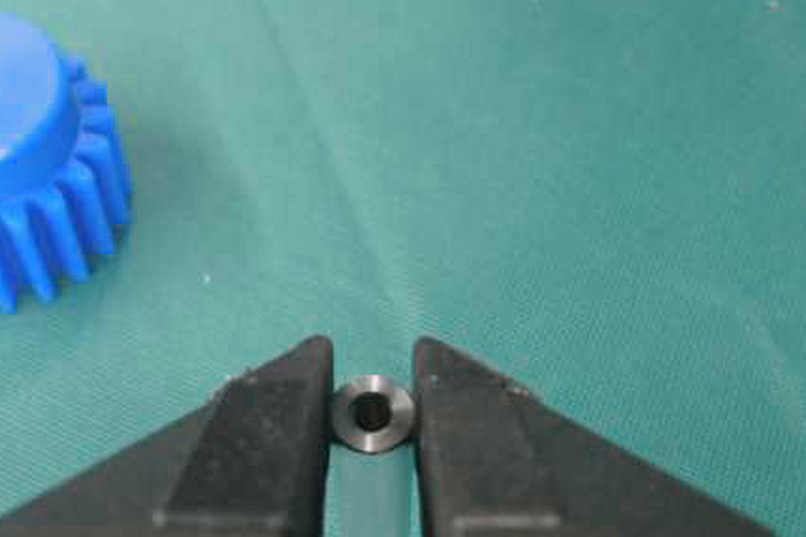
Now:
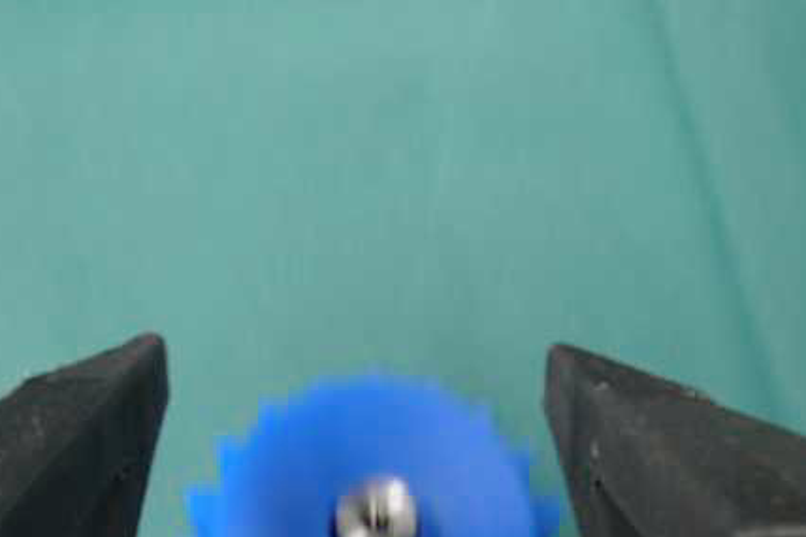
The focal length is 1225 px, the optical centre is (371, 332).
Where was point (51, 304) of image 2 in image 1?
out of view
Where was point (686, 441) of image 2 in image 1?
on the gripper
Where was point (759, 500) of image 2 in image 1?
on the gripper
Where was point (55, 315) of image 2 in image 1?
out of view
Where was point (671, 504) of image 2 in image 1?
on the gripper
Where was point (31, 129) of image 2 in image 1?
out of view
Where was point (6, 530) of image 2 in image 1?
on the gripper
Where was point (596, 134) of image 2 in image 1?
out of view
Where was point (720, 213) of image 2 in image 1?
out of view
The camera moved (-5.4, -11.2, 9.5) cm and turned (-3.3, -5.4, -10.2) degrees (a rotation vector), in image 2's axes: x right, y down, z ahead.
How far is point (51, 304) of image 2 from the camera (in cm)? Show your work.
In image 1: out of view, so can't triangulate
Estimated depth ≈ 24.8 cm
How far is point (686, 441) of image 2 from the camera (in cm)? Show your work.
In image 1: it moves with the camera, so can't triangulate
Estimated depth ≈ 11.7 cm
